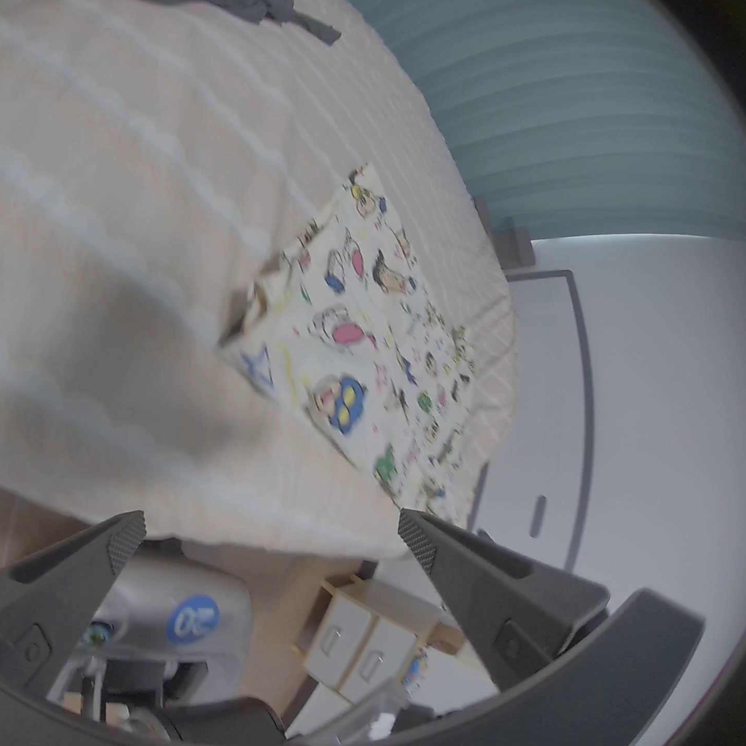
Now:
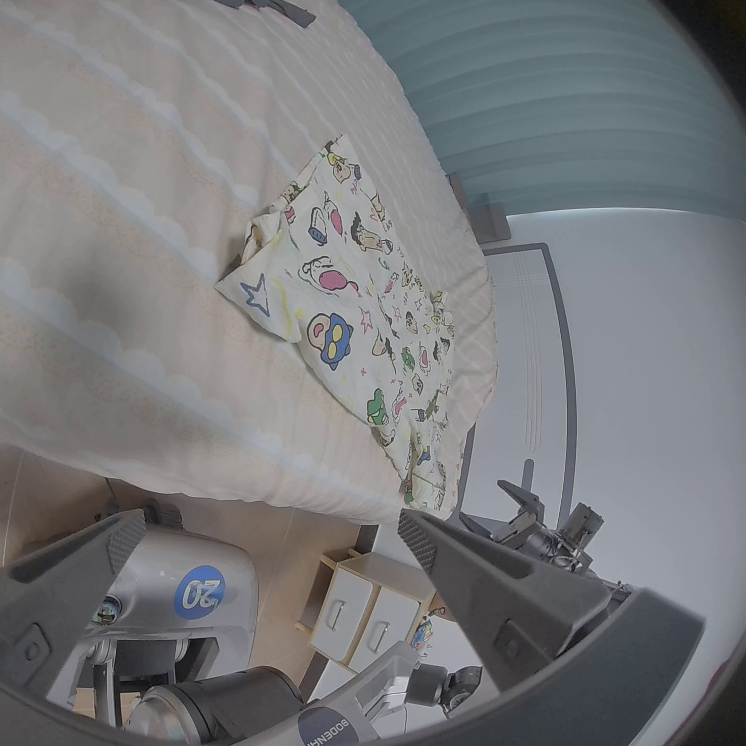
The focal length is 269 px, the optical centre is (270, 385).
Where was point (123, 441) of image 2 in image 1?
[113, 507]
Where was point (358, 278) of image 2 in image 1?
[375, 328]
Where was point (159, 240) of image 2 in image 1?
[152, 301]
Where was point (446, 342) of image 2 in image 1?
[465, 378]
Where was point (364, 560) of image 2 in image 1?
[364, 587]
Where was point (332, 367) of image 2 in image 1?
[342, 430]
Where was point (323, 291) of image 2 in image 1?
[335, 347]
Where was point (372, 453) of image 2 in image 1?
[378, 504]
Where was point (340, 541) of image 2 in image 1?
[341, 568]
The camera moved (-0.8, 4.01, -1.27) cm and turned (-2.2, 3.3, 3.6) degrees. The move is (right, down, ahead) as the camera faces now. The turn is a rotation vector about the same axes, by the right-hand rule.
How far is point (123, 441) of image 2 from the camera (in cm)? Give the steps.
Same point in image 1: (113, 507)
Lens distortion: too large to triangulate
Estimated depth ≈ 15.0 cm
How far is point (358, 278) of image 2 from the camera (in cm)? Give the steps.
Same point in image 1: (375, 328)
Lens distortion: too large to triangulate
Estimated depth ≈ 24.2 cm
